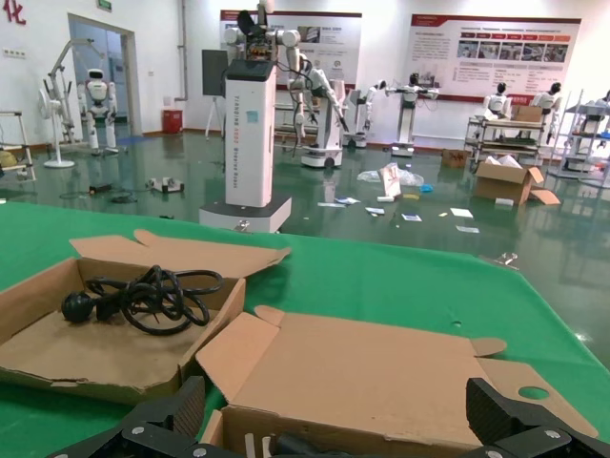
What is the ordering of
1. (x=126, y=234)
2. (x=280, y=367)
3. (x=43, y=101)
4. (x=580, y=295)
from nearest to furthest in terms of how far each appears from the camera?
(x=280, y=367)
(x=126, y=234)
(x=580, y=295)
(x=43, y=101)

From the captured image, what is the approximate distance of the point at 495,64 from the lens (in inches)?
238.95

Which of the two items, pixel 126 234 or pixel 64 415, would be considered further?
pixel 126 234

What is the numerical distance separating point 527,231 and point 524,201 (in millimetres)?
1200

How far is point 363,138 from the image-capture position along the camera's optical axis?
651.8 cm

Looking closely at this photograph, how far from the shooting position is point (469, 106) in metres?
6.30

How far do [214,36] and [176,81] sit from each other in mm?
1101

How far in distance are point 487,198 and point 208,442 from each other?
4816mm

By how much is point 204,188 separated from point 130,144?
2903 millimetres

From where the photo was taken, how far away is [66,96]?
510.8cm

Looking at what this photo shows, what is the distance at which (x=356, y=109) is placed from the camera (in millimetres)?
6389

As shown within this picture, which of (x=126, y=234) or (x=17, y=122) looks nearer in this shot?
(x=126, y=234)

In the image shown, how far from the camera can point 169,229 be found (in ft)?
2.58

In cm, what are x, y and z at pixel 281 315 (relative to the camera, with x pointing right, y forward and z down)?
(-3.4, 49.8, 11.2)

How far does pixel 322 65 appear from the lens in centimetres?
641.6

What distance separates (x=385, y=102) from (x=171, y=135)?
162.87 inches

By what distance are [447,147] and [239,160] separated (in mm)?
5053

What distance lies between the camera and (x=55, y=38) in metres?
4.93

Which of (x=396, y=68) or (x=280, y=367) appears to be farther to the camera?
(x=396, y=68)

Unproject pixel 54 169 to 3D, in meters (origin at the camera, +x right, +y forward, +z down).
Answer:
(-3.139, 4.600, -0.770)

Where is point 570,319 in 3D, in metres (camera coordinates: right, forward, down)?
(1.476, 2.070, 0.493)

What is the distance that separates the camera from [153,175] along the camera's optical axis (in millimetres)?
4593

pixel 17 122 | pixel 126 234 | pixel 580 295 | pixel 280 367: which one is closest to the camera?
pixel 280 367
